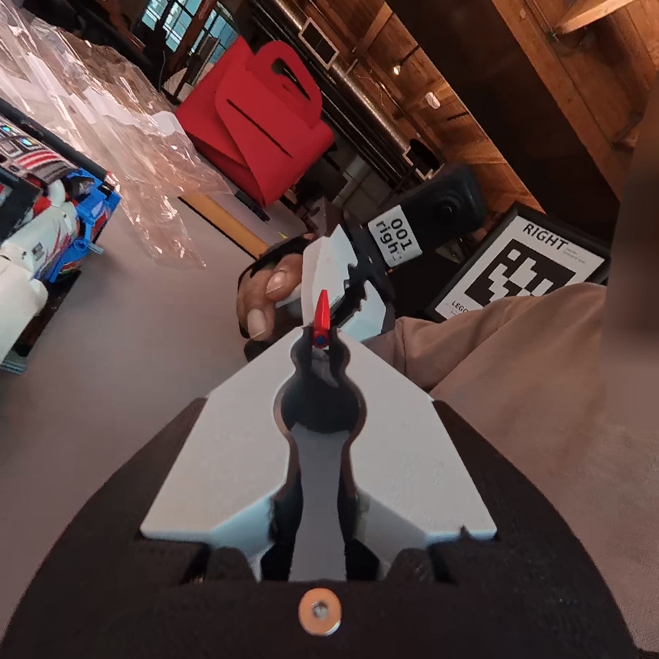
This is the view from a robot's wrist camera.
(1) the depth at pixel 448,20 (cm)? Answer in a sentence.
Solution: Pixel 448,20 has a depth from the camera of 345.5 centimetres.
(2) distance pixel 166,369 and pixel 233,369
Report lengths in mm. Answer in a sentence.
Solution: Going straight from pixel 166,369 to pixel 233,369 covers 71 millimetres.
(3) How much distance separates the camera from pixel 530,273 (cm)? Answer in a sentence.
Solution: In this image, the depth of pixel 530,273 is roughly 77.7 centimetres.
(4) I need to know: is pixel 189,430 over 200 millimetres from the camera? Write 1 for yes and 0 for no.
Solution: 0
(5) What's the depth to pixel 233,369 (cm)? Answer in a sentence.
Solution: The camera is separated from pixel 233,369 by 31.1 centimetres.
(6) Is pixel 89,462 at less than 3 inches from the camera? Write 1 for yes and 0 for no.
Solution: 0
